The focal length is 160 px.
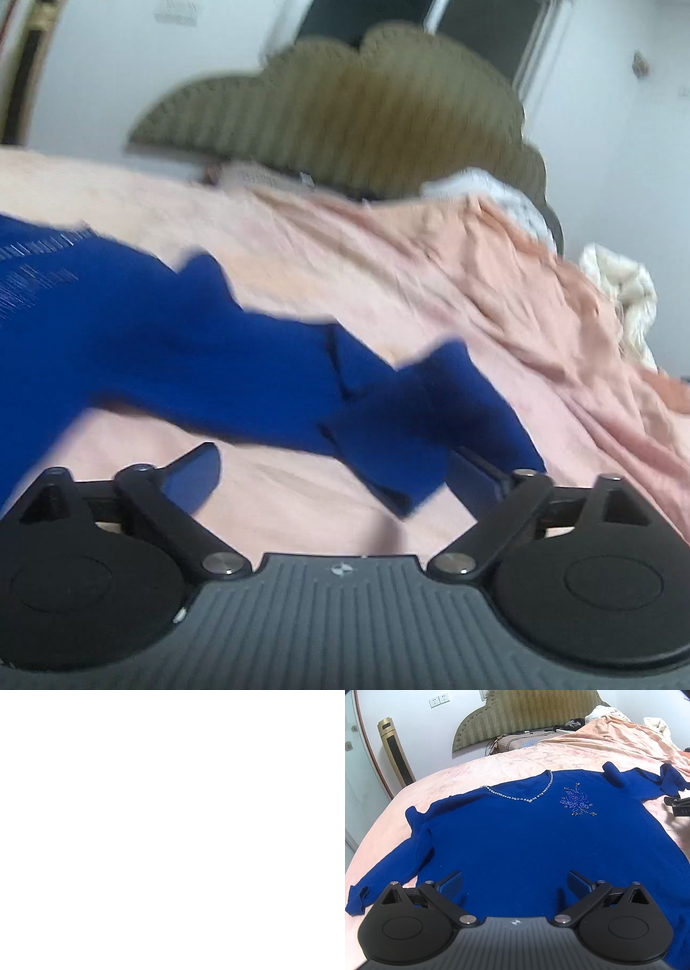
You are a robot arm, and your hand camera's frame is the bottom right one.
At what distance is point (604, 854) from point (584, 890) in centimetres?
11.5

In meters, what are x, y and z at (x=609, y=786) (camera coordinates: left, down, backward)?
(-0.215, -0.109, -0.318)

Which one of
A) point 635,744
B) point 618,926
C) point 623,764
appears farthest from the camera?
point 635,744

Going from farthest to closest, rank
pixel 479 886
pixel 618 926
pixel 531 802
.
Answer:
pixel 531 802
pixel 479 886
pixel 618 926

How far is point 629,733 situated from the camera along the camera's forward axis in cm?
53.1

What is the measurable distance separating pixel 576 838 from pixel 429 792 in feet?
1.635

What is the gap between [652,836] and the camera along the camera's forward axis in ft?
0.624

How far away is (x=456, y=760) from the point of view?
129.2 centimetres

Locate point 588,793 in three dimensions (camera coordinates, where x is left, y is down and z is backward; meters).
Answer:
(-0.151, -0.084, -0.309)

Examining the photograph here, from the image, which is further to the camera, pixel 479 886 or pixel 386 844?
pixel 386 844

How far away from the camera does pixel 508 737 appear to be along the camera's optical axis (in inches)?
44.77

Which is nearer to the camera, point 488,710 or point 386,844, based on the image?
point 386,844

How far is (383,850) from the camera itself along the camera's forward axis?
0.302 meters

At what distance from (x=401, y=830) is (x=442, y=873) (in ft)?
0.785

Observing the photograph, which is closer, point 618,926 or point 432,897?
point 618,926

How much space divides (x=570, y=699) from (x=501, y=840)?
182.2 cm

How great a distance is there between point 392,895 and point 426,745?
148.1 centimetres

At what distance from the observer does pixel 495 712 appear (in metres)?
1.118

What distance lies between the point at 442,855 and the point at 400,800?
475mm

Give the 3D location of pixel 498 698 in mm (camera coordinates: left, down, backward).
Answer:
(152, -1181, -1038)

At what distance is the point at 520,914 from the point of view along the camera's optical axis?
0.159 m

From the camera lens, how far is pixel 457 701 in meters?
0.973

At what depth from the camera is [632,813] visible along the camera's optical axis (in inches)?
9.44
